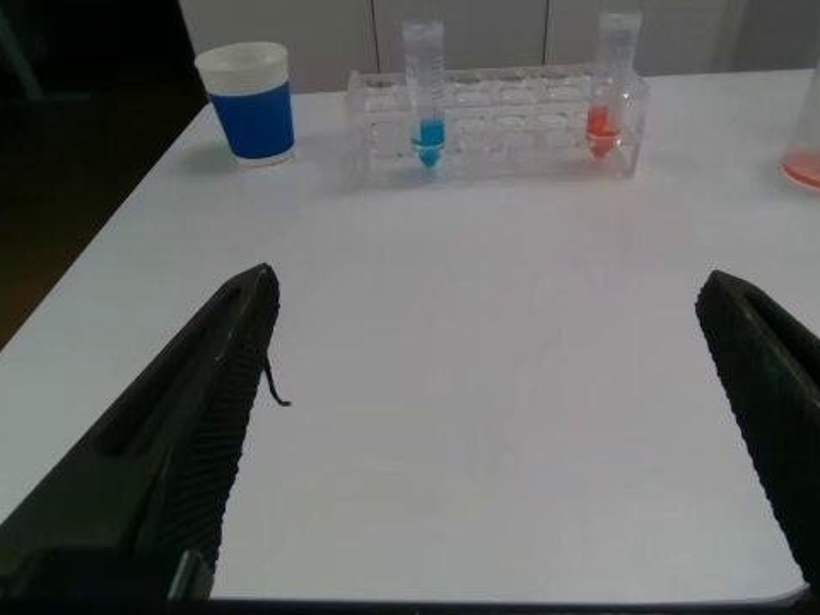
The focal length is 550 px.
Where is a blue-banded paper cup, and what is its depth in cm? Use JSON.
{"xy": [243, 69], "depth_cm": 44.4}
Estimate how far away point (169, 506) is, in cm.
7.0
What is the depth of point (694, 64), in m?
1.11
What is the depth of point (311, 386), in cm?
30.0
